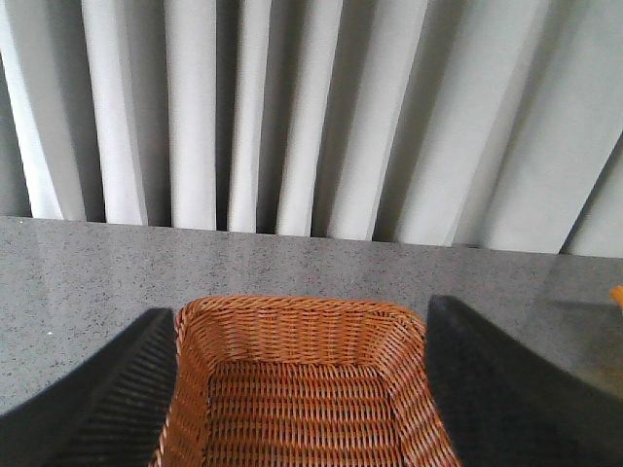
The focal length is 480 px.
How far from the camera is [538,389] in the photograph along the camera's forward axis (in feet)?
0.242

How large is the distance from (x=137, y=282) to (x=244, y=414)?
22.9 cm

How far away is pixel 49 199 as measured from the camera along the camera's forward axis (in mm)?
635

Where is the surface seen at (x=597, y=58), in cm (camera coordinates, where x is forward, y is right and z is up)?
(57.9, 34.3, 18.4)

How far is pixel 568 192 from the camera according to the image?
26.63 inches

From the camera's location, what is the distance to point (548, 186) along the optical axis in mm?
678

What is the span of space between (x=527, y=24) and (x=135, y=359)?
1.887 ft

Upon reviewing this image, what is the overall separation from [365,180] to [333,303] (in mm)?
225

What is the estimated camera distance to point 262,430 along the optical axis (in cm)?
41.8

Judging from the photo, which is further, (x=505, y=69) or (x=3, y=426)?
(x=505, y=69)

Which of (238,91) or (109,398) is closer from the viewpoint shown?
(109,398)

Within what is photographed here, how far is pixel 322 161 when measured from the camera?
0.670 meters

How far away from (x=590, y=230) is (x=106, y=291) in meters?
0.687

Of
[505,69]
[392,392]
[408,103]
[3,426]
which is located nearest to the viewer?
[3,426]

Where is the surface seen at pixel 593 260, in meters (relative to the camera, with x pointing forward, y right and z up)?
(0.748, 0.437, -0.075)

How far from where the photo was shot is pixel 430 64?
59.7 cm

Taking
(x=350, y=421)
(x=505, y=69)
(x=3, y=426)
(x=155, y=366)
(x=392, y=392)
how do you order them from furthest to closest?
(x=505, y=69), (x=392, y=392), (x=350, y=421), (x=155, y=366), (x=3, y=426)

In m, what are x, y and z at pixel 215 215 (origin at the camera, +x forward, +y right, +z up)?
(0.682, -0.138, -0.005)

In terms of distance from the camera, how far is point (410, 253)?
0.700m

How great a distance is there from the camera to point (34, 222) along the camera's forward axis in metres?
0.647

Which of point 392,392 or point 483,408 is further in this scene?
point 392,392

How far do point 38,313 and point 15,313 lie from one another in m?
0.023
